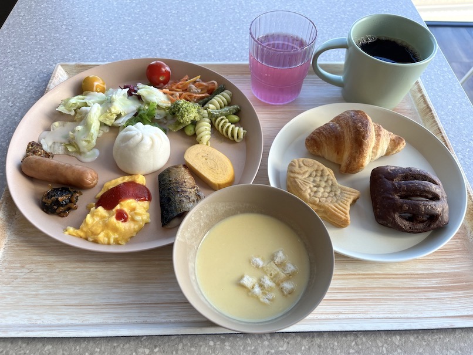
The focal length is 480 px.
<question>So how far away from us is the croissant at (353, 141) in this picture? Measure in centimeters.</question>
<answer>Roughly 43.0 centimeters</answer>
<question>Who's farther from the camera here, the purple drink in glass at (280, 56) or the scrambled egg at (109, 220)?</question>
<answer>The purple drink in glass</answer>
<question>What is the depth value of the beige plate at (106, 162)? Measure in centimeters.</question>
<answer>Roughly 46.2 centimeters</answer>
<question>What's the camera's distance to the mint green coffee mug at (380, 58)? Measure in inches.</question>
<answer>Roughly 18.5 inches</answer>
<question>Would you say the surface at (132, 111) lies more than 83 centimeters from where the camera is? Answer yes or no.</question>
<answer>No</answer>
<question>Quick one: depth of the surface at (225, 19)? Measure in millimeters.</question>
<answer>Roughly 637 millimeters</answer>
